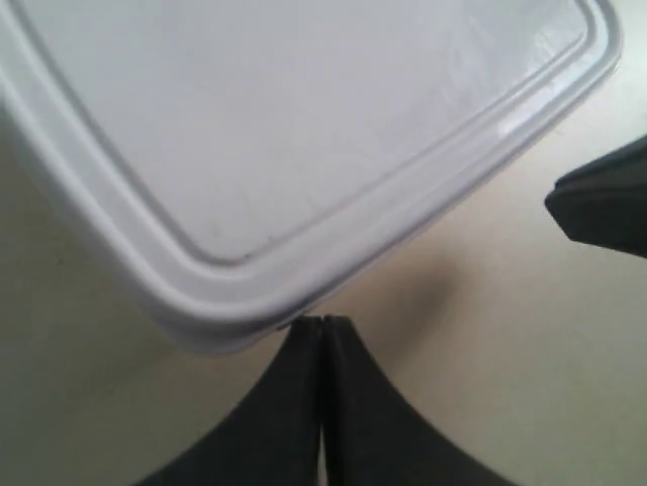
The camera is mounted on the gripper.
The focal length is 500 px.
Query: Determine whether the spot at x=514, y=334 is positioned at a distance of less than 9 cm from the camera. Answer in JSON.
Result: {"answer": false}
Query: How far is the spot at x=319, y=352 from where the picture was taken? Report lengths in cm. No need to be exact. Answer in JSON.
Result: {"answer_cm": 10}
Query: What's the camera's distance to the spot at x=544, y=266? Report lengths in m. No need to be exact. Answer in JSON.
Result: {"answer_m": 0.21}
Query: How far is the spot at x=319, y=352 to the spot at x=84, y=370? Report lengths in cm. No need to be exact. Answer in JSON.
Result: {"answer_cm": 9}
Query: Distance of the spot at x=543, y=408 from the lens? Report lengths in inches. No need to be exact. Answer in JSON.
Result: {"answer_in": 8}
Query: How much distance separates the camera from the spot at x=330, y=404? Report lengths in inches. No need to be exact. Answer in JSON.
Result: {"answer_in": 4}
